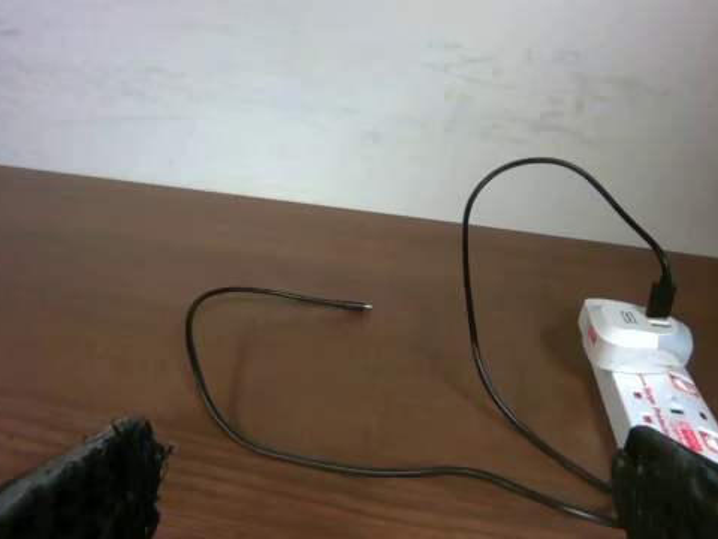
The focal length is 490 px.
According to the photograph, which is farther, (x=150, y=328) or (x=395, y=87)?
(x=395, y=87)

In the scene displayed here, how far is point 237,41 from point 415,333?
15.53 inches

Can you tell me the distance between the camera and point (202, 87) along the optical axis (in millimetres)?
593

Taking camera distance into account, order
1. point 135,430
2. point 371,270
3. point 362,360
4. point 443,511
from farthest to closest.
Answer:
point 371,270, point 362,360, point 443,511, point 135,430

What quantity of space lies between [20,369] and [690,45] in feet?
2.200

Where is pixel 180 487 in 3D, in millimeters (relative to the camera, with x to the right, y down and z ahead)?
(-99, 121, 276)

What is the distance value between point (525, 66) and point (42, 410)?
1.749 ft

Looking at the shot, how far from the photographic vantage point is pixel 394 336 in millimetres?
404

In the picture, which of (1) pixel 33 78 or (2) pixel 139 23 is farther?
(1) pixel 33 78

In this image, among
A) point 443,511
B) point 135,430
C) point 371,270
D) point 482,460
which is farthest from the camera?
point 371,270

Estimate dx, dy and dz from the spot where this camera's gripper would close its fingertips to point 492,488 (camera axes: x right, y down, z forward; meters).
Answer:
(0.073, 0.095, 0.186)

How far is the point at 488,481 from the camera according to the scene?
0.935 feet

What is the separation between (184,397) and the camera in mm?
336

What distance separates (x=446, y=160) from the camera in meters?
0.584

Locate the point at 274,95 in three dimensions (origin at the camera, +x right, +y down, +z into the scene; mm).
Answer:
(-99, -207, 583)

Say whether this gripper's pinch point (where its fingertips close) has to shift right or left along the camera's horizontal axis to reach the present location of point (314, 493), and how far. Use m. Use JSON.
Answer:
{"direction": "left", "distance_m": 0.031}

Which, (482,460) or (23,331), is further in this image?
(23,331)

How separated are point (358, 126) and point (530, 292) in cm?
28.1

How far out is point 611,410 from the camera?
327 millimetres

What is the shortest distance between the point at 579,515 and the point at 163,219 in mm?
510

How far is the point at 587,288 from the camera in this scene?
0.491 metres

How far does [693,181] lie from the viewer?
0.544 m

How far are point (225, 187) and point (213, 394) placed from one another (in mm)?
376

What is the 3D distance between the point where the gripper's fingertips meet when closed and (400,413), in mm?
245

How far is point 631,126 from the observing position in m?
0.528

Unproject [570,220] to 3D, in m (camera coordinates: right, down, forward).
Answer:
(0.266, -0.061, 0.592)

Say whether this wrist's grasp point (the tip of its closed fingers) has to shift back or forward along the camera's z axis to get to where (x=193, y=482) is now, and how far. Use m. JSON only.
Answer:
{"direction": "forward", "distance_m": 0.185}
